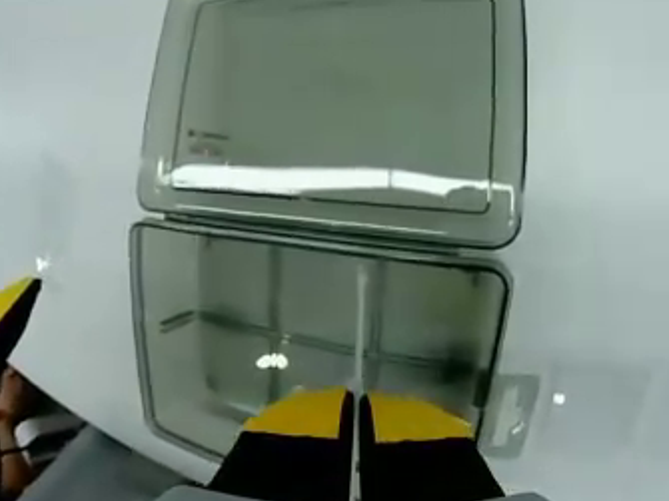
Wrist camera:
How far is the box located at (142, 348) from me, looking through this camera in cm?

19.1

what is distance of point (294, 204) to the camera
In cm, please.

16.2

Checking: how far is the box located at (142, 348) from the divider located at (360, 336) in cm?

10.7

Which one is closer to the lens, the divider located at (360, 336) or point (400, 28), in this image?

point (400, 28)

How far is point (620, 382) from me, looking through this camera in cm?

15.5

